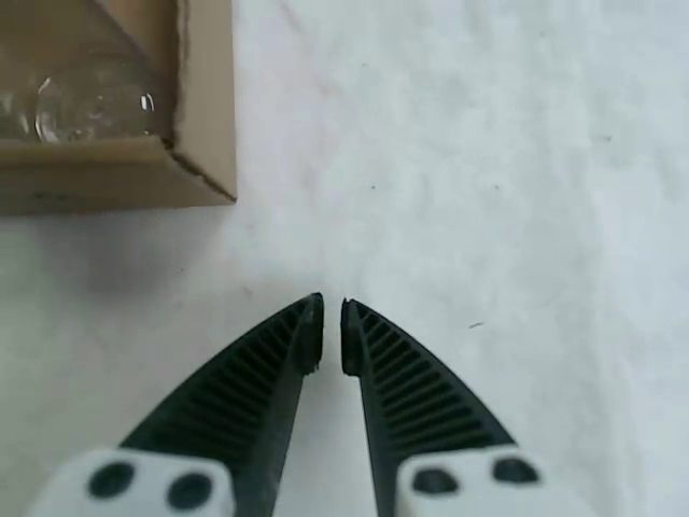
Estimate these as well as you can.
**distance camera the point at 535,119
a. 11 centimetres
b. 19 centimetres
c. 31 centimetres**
b

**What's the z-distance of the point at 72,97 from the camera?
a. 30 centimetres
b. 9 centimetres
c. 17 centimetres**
c

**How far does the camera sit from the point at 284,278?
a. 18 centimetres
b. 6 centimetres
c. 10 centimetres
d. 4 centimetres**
a

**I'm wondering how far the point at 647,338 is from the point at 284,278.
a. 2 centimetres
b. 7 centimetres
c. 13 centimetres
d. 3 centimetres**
c

